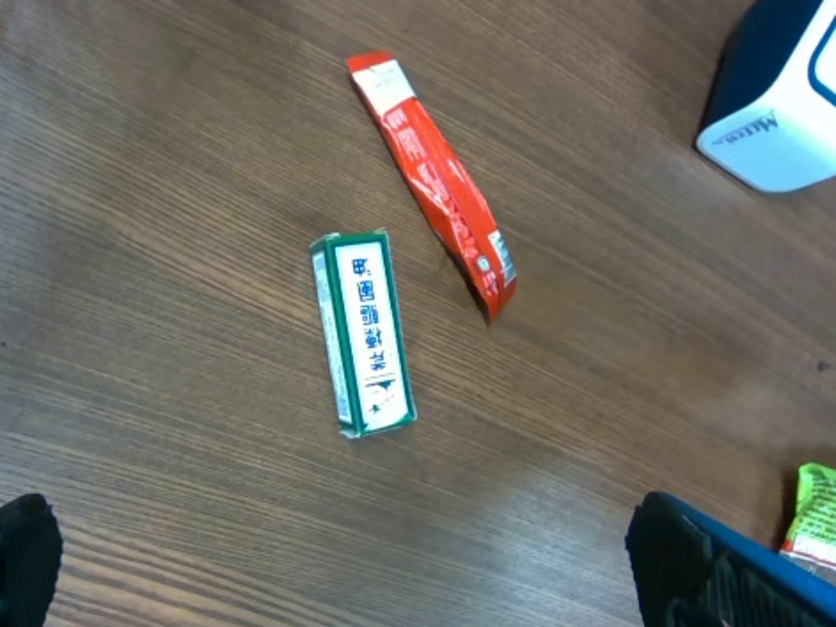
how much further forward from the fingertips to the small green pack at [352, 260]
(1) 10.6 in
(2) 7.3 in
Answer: 2
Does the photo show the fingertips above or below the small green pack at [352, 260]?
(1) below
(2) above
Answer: 1
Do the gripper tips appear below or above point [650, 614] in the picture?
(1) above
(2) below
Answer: 1
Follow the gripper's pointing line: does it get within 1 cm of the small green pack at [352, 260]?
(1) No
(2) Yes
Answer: 1
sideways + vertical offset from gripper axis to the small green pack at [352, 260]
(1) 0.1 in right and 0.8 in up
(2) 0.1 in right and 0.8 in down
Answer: 2
